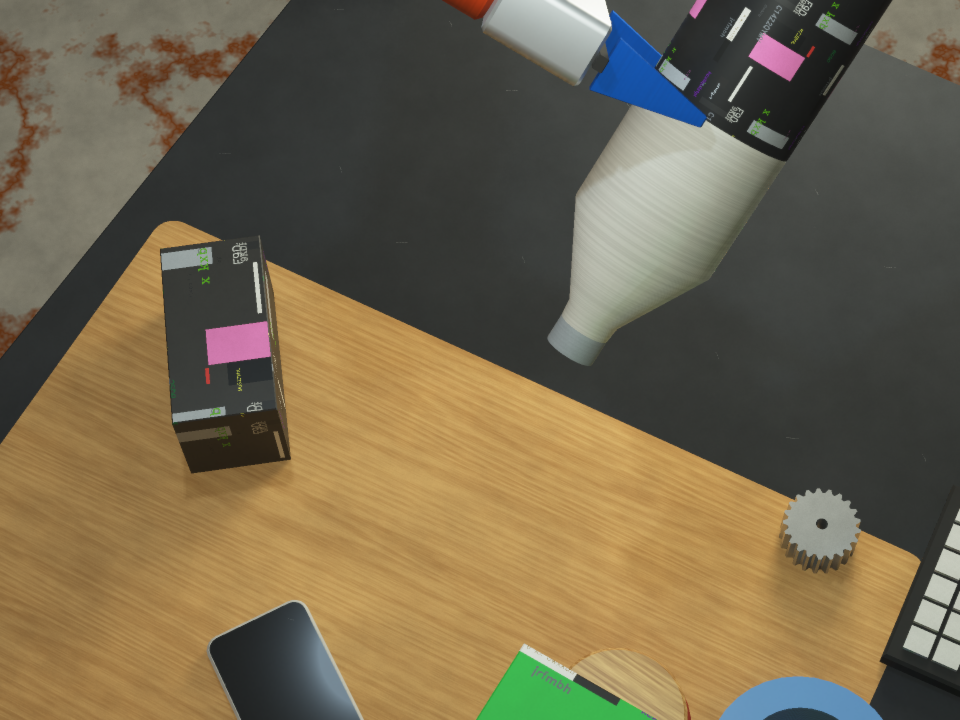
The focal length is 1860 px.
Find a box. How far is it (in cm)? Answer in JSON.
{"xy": [223, 355], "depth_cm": 119.8}
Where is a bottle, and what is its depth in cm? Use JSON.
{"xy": [708, 172], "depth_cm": 98.0}
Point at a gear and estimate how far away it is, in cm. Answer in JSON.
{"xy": [819, 531], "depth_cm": 118.4}
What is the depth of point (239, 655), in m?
1.171
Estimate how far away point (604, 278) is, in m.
1.015
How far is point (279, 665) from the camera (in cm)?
116.8
